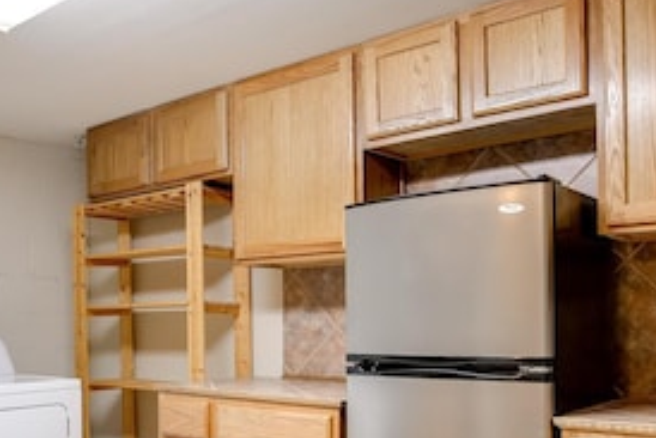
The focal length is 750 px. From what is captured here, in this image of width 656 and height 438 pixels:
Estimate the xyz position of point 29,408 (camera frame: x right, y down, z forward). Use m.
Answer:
(-1.23, 0.78, 2.88)

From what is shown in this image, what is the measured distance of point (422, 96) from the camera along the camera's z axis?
2707 mm

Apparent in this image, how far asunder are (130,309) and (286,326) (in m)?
0.77

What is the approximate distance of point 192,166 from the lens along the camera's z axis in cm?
331

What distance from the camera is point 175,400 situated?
2884 millimetres

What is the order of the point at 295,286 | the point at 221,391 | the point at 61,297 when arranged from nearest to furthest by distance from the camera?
the point at 221,391
the point at 295,286
the point at 61,297

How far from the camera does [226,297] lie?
11.6 ft

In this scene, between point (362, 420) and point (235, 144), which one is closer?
point (362, 420)

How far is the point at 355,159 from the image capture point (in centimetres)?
285

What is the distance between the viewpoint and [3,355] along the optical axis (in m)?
3.30

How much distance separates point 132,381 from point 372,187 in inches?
62.1

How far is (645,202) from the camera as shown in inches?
90.8

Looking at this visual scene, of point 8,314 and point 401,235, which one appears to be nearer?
point 401,235

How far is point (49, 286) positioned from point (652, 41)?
299 cm

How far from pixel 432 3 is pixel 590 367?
47.9 inches

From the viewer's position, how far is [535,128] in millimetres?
2703

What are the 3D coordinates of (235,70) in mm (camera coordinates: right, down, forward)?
(-385, -587, 3091)

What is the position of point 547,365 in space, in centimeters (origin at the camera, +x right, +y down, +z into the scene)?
(56, 39, 210)

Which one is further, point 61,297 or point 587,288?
point 61,297

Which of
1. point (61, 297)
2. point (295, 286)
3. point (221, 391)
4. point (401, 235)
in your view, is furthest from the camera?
point (61, 297)

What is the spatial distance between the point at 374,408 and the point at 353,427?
11 centimetres

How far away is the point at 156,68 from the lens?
9.82 ft

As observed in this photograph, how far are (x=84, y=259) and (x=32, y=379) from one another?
748mm
